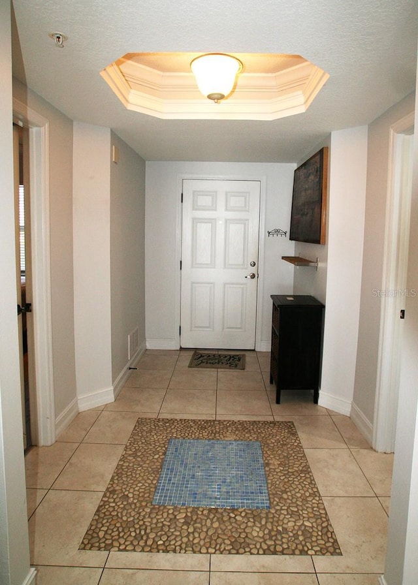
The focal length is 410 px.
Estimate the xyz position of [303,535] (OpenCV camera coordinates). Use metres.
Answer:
(0.46, 1.17, 1.97)

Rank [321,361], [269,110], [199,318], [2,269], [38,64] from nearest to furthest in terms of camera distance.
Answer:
[2,269]
[38,64]
[269,110]
[321,361]
[199,318]

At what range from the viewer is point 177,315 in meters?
4.93

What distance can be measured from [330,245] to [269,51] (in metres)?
1.65

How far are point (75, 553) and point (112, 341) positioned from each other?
175 cm

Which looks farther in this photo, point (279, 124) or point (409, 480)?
point (279, 124)

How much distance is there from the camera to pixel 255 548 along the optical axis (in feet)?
6.17

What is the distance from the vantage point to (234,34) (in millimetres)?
1708

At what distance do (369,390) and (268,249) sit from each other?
7.56 ft

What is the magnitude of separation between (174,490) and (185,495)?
3.0 inches

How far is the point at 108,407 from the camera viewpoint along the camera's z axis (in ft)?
10.9

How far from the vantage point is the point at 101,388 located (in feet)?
11.1

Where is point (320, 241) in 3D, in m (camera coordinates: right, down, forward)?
(0.92, -0.42, 3.35)

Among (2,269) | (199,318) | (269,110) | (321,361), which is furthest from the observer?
(199,318)

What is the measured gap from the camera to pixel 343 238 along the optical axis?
10.3 feet

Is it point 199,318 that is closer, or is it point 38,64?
point 38,64

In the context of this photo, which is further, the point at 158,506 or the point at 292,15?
the point at 158,506

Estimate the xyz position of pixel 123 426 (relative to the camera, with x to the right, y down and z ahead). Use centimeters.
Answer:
(-63, 99, 302)

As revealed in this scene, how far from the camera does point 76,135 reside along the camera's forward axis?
3.03 metres

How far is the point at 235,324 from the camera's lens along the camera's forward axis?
16.1ft

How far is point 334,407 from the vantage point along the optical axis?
334cm

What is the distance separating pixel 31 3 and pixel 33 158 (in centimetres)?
114

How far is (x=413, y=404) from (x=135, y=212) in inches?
133
